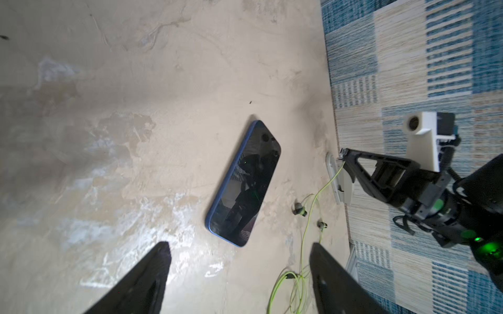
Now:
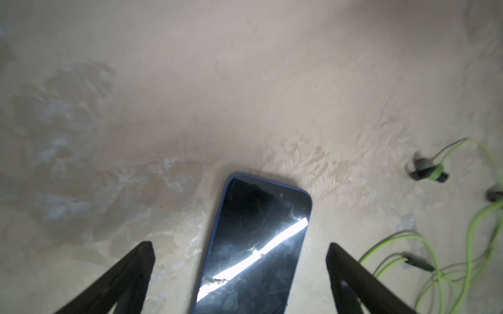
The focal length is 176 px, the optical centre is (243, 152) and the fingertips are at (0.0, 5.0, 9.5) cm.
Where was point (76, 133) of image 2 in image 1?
[115, 166]
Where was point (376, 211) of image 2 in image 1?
[278, 232]
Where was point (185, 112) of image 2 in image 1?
[195, 161]
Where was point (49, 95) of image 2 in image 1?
[100, 132]
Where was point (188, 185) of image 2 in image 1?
[187, 213]
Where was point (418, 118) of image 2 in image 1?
[297, 181]
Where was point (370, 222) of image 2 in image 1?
[275, 239]
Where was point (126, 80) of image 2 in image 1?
[161, 133]
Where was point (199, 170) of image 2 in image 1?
[196, 203]
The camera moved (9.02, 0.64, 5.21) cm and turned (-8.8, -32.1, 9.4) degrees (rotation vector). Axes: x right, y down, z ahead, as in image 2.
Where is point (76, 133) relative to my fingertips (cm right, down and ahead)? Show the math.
In image 1: (115, 166)
Lens distortion: small
With the camera's turn undone = (115, 166) rotated by (8.8, 32.1, -9.4) degrees = (232, 148)
Shift in x = 232 - 76 = 156 px
Pixels from centre = 232 - 243 = -11 px
Depth = (focal length * move right - pixels from centre * move ahead) / shift = (176 * 9.02 - (-11) * 5.21) / 156 = (1587.52 - (-57.31)) / 156 = 1644.83 / 156 = 10.5 cm
Right of the camera = (x - centre x) * depth / focal length = (76 - 243) * 10.5 / 176 = -10.0 cm
Down from the camera = (y - centre y) * depth / focal length = (133 - 152) * 10.5 / 176 = -1.1 cm
From the fingertips = (right, down, depth) - fingertips = (-10.0, -1.1, 10.5) - (0.0, 5.0, 9.5) = (-10.0, -6.1, 1.0) cm
Would closing now pinch that exact spot? no
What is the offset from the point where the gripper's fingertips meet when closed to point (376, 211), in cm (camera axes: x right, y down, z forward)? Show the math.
In image 1: (278, 232)
Lens distortion: small
With the camera's turn undone = (278, 232) rotated by (8.8, 32.1, -9.4) degrees = (418, 205)
Shift in x = 418 - 376 = 42 px
Pixels from centre = 418 - 243 = 175 px
Depth = (focal length * move right - pixels from centre * move ahead) / shift = (176 * 9.02 - 175 * 5.21) / 42 = (1587.52 - 911.75) / 42 = 675.77 / 42 = 16.1 cm
Right of the camera ~ 12.3 cm
Down from the camera ~ 5.1 cm
From the fingertips = (right, down, depth) - fingertips = (12.3, 5.1, 16.1) - (0.0, 5.0, 9.5) = (12.3, 0.1, 6.6) cm
Would closing now pinch that exact spot? no
